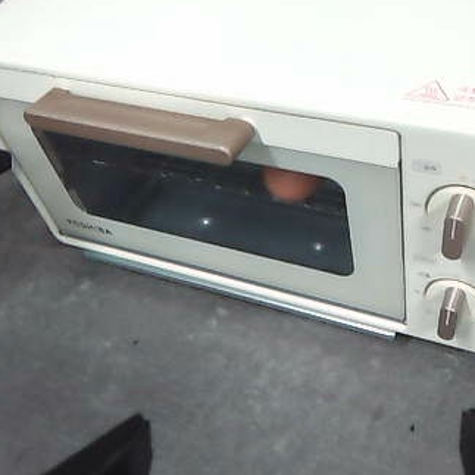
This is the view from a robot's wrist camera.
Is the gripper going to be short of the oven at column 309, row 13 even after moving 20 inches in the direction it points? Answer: no
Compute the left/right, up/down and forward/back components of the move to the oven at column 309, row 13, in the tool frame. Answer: right by 0.1 inches / up by 2.9 inches / forward by 12.0 inches
